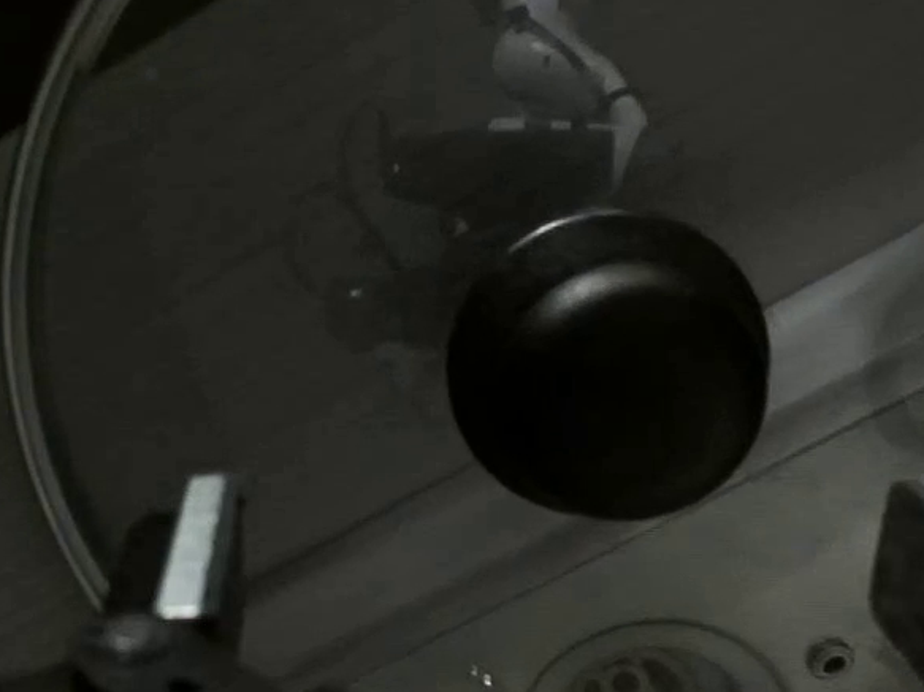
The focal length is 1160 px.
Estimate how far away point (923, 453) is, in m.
0.270
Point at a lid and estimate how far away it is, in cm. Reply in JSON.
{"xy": [549, 244], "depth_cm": 20.0}
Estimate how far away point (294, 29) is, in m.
0.249
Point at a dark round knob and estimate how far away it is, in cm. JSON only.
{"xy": [606, 347], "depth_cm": 19.0}
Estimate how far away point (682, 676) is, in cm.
28.9
